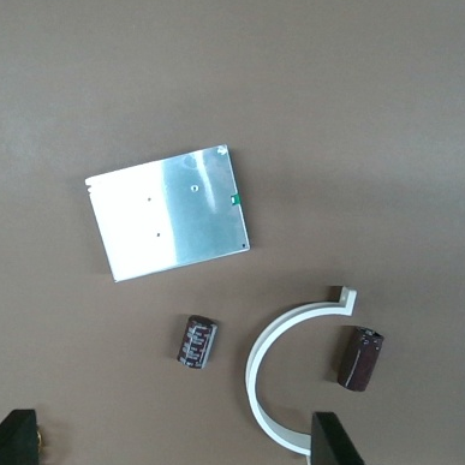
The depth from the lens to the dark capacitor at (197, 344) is 46 cm.
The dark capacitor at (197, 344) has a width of 3 cm.
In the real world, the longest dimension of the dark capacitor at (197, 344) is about 5 cm.
